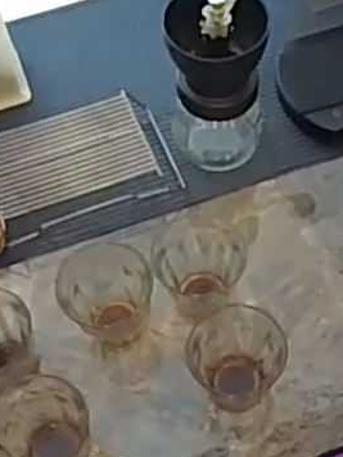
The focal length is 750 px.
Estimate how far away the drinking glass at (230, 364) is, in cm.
63.4
